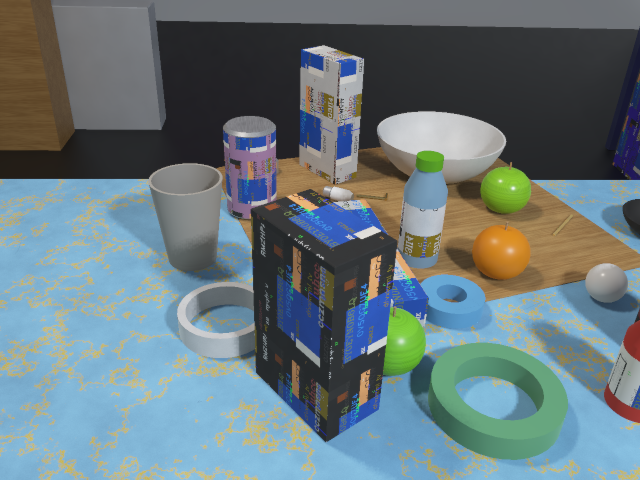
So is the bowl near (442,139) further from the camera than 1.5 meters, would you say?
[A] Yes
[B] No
B
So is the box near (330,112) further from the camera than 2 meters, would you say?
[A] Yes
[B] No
B
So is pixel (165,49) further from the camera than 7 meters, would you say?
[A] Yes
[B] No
B
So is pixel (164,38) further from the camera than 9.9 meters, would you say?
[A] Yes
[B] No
B
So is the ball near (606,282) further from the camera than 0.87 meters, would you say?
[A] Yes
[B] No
B
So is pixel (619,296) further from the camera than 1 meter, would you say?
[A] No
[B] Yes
A
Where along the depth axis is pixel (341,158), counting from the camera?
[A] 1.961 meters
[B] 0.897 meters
B
